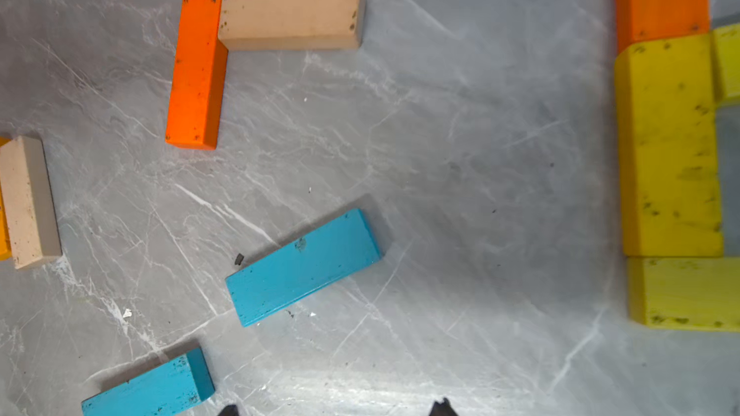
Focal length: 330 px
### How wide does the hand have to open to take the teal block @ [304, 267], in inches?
1.2in

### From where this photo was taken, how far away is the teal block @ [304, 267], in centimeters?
18.7cm

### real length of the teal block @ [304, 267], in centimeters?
9.0cm

